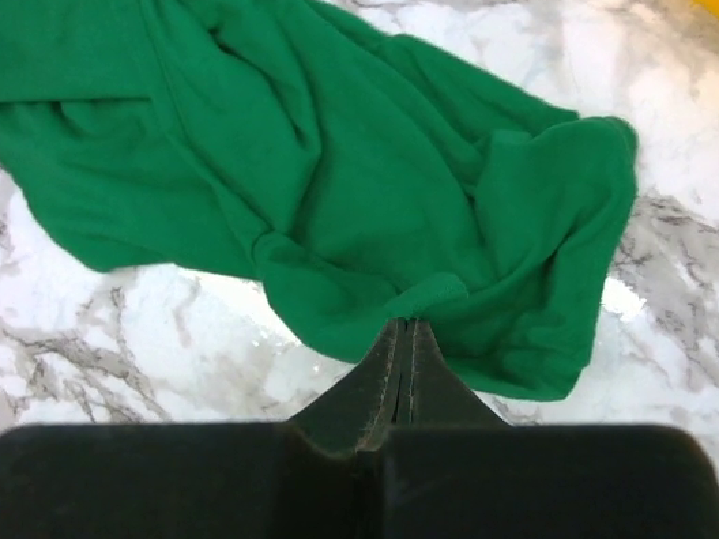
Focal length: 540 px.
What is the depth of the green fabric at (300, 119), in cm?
31.4
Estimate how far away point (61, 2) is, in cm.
30.3
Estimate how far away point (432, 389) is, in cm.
9.4
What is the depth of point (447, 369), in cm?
10.5
